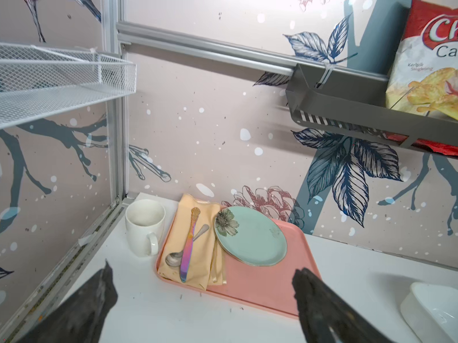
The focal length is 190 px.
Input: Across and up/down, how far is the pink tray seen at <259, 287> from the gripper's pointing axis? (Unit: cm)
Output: Right: 12cm / down: 32cm.
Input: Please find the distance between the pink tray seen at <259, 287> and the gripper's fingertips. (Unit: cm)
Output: 39cm.
